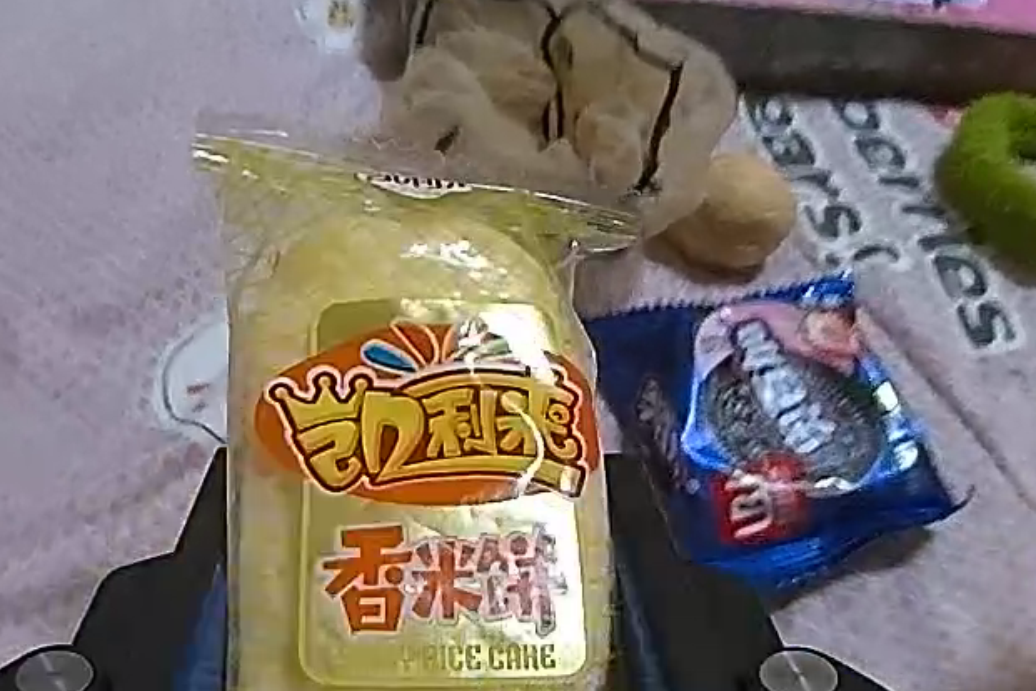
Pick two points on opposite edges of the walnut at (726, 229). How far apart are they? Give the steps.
Actual span ≈ 3.4 cm
Edge pixels: (699, 271), (770, 165)
Apparent span = √((770 − 699)² + (271 − 165)²) = 128 px
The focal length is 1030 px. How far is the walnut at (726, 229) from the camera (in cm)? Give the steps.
Distance from the camera = focal length × actual span / apparent span = 1030 × 3.4 / 128 = 27.4 cm
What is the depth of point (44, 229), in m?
0.268
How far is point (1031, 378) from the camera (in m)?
0.235
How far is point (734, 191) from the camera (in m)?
0.258
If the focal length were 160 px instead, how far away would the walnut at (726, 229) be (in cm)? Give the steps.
Distance from the camera = focal length × actual span / apparent span = 160 × 3.4 / 128 = 4.2 cm
